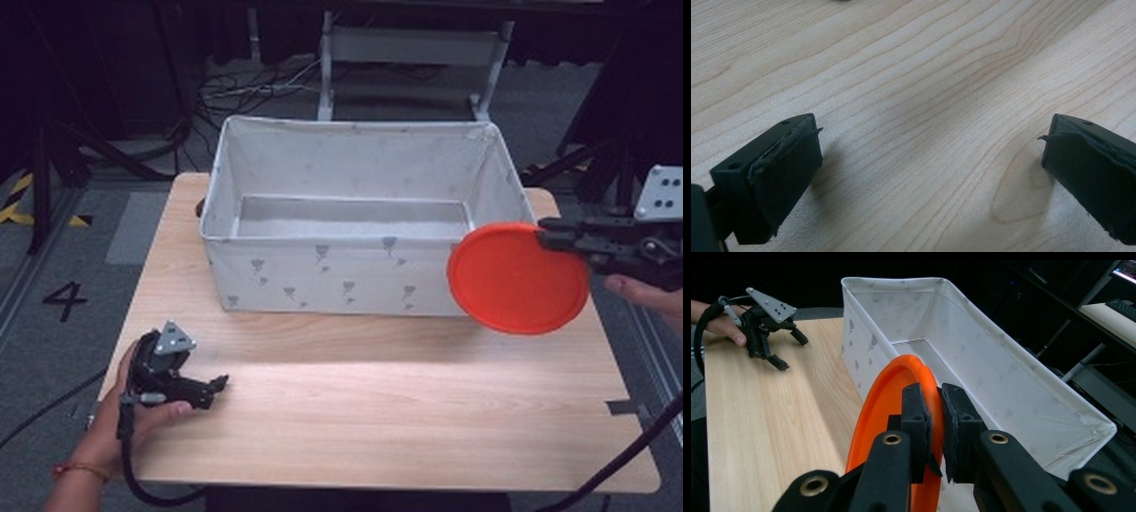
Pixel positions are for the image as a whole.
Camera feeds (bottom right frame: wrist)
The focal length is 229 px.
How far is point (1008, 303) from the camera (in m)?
1.58
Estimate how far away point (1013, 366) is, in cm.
47.6
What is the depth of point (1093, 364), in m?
1.48
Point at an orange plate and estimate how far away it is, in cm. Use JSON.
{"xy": [876, 412], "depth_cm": 22.2}
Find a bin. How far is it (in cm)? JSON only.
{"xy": [1015, 381], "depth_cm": 48.2}
